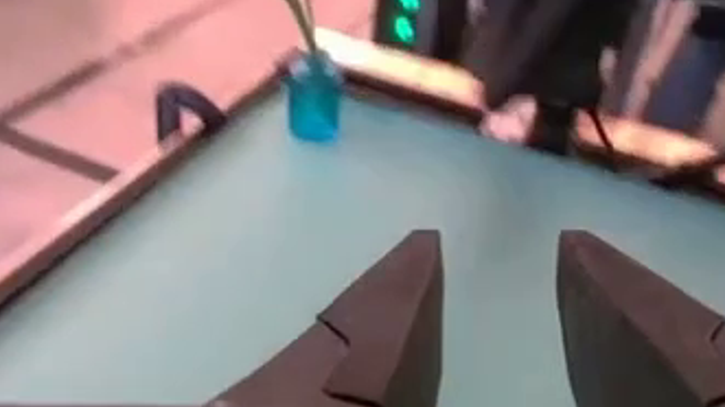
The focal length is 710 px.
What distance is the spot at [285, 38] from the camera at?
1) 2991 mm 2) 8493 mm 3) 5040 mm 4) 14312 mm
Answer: 1
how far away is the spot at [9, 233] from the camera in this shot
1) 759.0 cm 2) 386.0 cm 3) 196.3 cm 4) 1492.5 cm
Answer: 3
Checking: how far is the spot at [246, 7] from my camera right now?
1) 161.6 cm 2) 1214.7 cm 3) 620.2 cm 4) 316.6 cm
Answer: 4
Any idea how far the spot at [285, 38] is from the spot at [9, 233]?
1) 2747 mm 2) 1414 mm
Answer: 2
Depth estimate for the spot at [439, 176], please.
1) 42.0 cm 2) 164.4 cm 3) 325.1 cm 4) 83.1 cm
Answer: 4
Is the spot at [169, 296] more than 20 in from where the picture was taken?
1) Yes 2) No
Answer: 1
